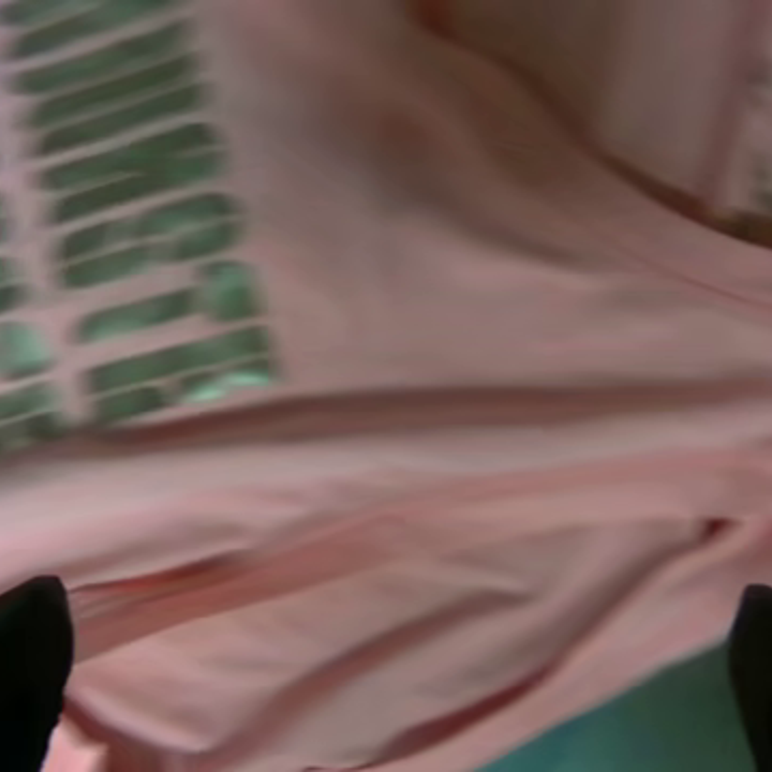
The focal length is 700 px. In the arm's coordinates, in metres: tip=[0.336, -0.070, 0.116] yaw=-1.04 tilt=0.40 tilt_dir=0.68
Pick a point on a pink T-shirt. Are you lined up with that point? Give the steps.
Pink T-shirt: pixel (451, 408)
Going straight down, the gripper lands at: (426, 483)
Error right in the picture ~ 0.007 m
Error up in the picture ~ 0.025 m
Picture right, in the arm's axes = (cos(yaw), sin(yaw)) = (cos(-1.04), sin(-1.04)) = (0.506, -0.862)
Picture up, in the arm's axes = (-sin(yaw), cos(yaw)) = (0.862, 0.506)
Move = error right * picture right + error up * picture up = 0.007 * (0.506, -0.862) + 0.025 * (0.862, 0.506) = (0.025, 0.007) m
New position = tip + move = (0.336, -0.070) + (0.025, 0.007) = (0.361, -0.063) m
Length of the move = sqrt(0.025**2 + 0.007**2) = 0.026 m
Lined up (within 0.02 m)? 0.026 >= 0.02, so no
